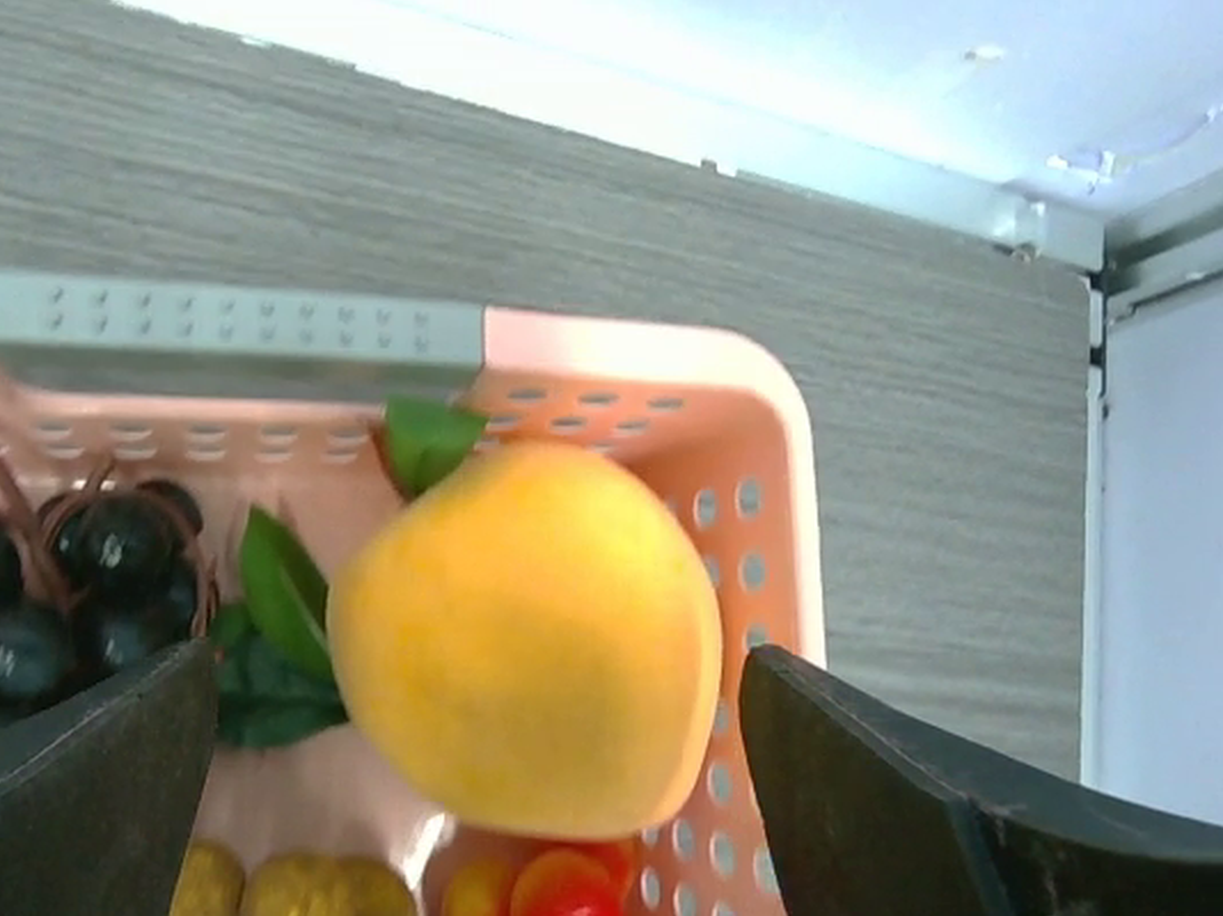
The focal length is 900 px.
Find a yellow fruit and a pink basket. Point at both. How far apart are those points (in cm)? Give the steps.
Yellow fruit: at (527, 630), depth ≈ 15.4 cm
Pink basket: at (83, 367), depth ≈ 14.4 cm
Difference in the image plane ≈ 8.4 cm
Depth difference = 15.4 - 14.4 = 1.0 cm
Straight-line distance = √(difference in the image plane² + depth difference²) = √(8.4² + 1.0²) = 8.5 cm
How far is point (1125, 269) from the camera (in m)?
0.342
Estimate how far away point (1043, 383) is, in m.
0.304
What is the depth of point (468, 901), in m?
0.208
